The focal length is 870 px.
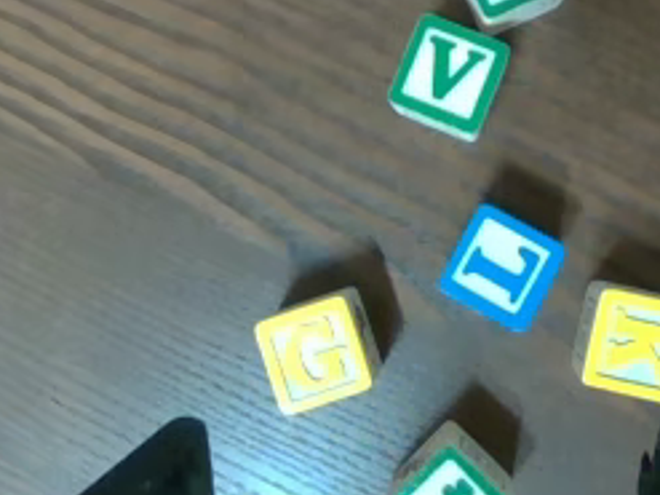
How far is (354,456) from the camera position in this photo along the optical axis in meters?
0.30

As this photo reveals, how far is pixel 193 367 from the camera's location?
31.0 cm

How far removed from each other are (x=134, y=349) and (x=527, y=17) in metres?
0.18

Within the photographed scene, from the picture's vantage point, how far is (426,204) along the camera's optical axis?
0.967 ft

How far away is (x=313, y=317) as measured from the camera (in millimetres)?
272

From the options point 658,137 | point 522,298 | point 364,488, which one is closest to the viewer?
point 522,298

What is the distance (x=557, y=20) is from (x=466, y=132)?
2.33 inches

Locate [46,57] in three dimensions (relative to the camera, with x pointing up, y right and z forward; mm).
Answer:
(68, -99, 314)

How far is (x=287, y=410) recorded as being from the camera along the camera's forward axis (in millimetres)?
275

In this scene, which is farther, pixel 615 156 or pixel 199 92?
pixel 199 92

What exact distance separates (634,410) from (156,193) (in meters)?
0.18

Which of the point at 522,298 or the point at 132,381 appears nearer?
the point at 522,298

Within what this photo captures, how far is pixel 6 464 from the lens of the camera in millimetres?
322

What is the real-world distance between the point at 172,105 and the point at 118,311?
0.242 ft

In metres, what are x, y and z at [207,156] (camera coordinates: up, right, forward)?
(0.032, -0.042, 0.306)

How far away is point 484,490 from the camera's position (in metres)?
0.27

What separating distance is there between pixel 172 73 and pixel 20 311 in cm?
9.9

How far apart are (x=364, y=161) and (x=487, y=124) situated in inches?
1.73

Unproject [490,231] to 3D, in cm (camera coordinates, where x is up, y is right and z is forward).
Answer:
(0.5, 4.9, 26.2)

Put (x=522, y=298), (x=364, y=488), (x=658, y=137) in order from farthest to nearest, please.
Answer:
(x=364, y=488), (x=658, y=137), (x=522, y=298)

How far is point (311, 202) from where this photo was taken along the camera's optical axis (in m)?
0.30

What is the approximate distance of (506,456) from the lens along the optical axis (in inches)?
11.61

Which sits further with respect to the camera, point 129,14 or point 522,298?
point 129,14
